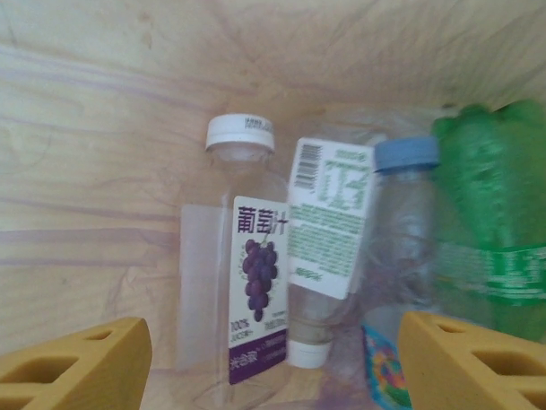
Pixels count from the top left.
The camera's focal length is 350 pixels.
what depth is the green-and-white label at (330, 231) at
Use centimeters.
22.0 centimeters or so.

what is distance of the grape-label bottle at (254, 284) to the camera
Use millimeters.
Estimated at 190 millimeters.

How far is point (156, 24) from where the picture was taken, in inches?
5.4 inches.

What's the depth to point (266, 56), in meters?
Roughly 0.174 meters.

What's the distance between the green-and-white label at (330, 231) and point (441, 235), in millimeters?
Approximately 63 millimeters.

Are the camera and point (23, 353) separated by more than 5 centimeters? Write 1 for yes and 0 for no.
1

